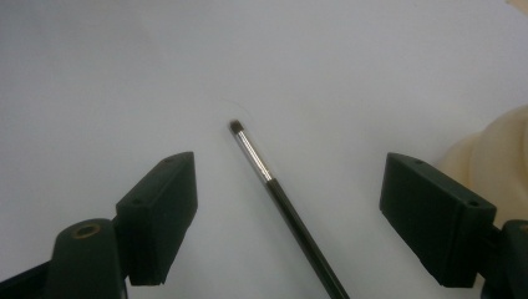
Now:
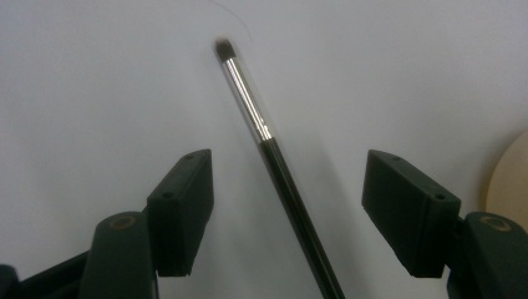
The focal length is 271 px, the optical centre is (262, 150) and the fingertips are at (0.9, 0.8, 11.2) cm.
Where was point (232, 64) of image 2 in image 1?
[242, 135]
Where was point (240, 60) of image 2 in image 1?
[247, 132]
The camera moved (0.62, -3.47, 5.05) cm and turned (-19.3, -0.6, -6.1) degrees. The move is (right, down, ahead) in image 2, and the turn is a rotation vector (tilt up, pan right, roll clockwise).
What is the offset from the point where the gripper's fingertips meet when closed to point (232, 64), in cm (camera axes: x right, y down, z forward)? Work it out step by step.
Match in image 1: (242, 135)
Lens distortion: small
With the camera's turn undone = (242, 135) rotated by (19.3, 0.6, 6.1) degrees = (250, 36)
Parallax in y = 36 − 64 = -28 px
Pixels from centre = 36 − 150 = -114 px
Depth = (focal length × move down − pixels from centre × move ahead) / parallax = (271 × (-3.47) − (-114) × 5.05) / (-28) = (-940.37 − (-575.7)) / (-28) = -364.67 / (-28) = 13.0 cm
Right of the camera = (x − centre x) × depth / focal length = (232 − 262) × 13.0 / 271 = -1.4 cm
Down from the camera = (y − centre y) × depth / focal length = (64 − 150) × 13.0 / 271 = -4.1 cm
From the fingertips = (right, down, depth) − fingertips = (-1.4, -4.1, 13.0) − (0.9, 0.8, 11.2) = (-2.3, -4.9, 1.8) cm
Between the fingers? no
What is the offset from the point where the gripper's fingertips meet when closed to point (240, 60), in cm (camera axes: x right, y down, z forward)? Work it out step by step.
Match in image 1: (247, 132)
Lens distortion: small
With the camera's turn undone = (247, 132) rotated by (19.3, 0.6, 6.1) degrees = (256, 33)
Parallax in y = 33 − 60 = -27 px
Pixels from centre = 33 − 150 = -117 px
Depth = (focal length × move down − pixels from centre × move ahead) / parallax = (271 × (-3.47) − (-117) × 5.05) / (-27) = (-940.37 − (-590.85)) / (-27) = -349.52 / (-27) = 12.9 cm
Right of the camera = (x − centre x) × depth / focal length = (240 − 262) × 12.9 / 271 = -1.0 cm
Down from the camera = (y − centre y) × depth / focal length = (60 − 150) × 12.9 / 271 = -4.3 cm
From the fingertips = (right, down, depth) − fingertips = (-1.0, -4.3, 12.9) − (0.9, 0.8, 11.2) = (-1.9, -5.1, 1.7) cm
Between the fingers? no
